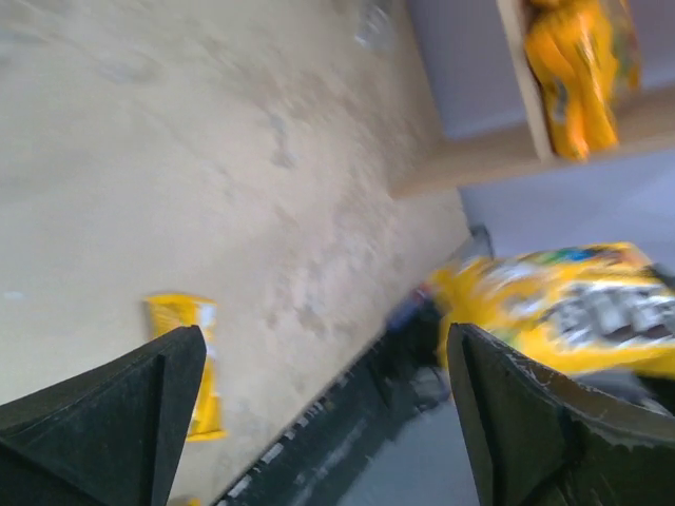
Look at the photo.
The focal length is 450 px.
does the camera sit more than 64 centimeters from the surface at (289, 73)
no

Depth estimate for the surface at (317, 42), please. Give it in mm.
528 millimeters

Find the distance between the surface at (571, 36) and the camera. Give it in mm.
382 millimeters

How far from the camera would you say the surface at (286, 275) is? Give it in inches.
18.5 inches

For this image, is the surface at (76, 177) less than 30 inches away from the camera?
yes

